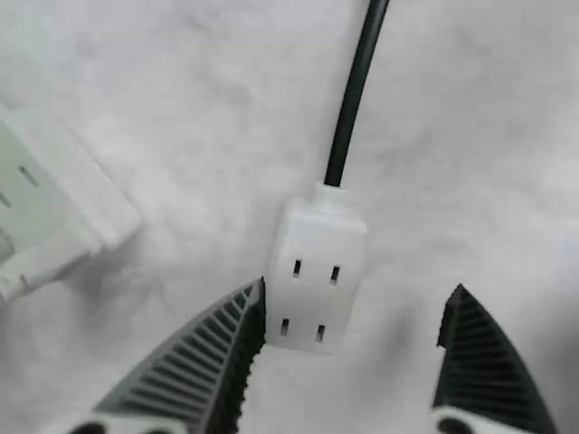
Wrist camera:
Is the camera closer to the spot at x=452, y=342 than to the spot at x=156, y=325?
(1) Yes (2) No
1
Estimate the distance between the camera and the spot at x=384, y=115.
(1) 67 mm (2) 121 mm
2
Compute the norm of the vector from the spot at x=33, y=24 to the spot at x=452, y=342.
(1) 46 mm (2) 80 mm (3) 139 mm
3
